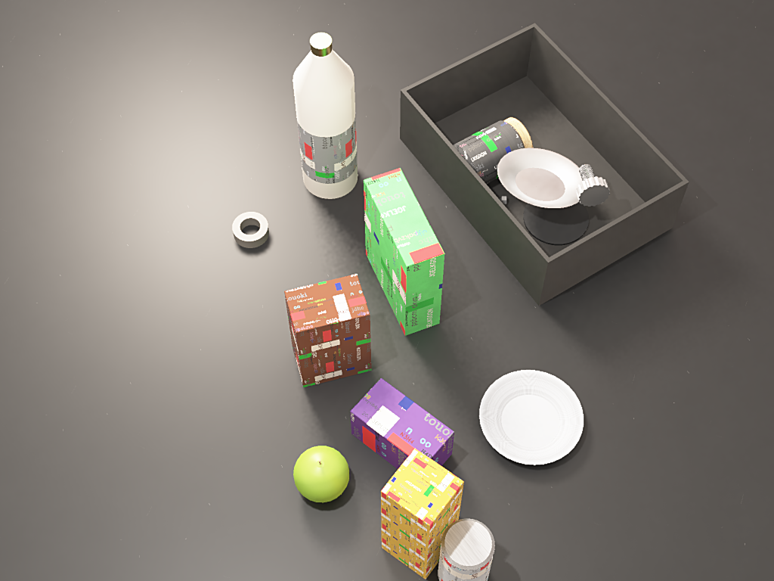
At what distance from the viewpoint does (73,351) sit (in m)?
1.720

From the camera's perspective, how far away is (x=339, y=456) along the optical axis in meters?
1.570

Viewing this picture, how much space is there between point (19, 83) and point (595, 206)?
987mm

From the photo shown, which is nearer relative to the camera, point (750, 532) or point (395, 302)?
point (750, 532)

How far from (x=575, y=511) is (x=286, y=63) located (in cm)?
91.2

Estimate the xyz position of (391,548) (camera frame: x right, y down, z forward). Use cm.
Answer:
(0.5, 33.7, 153.7)

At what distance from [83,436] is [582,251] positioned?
75.8cm

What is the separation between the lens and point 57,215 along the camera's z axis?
72.72 inches

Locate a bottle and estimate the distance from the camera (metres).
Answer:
[326,120], 1.698 metres

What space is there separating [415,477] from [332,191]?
59.7cm

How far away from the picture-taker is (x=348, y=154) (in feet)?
5.873

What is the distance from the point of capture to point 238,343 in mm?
1727

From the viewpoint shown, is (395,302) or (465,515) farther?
(395,302)

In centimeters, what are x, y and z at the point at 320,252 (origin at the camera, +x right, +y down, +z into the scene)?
(-10.3, -5.9, 181.0)

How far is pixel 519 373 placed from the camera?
5.511 feet

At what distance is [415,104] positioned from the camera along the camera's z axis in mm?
1809

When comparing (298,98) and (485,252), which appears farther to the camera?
(485,252)

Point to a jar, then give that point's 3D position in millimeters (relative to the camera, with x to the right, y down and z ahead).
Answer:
(493, 147), at (164, -222, 1817)

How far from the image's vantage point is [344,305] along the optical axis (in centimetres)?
157.3
